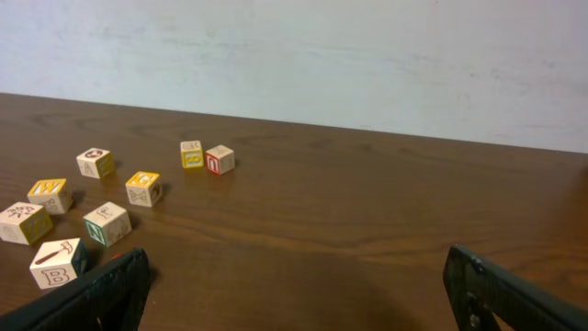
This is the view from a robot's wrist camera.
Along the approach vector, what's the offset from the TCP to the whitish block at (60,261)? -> 12.4 centimetres
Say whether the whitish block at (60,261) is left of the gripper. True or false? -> True
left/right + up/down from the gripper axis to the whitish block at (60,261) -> 20.1 centimetres to the left, 11.2 centimetres down
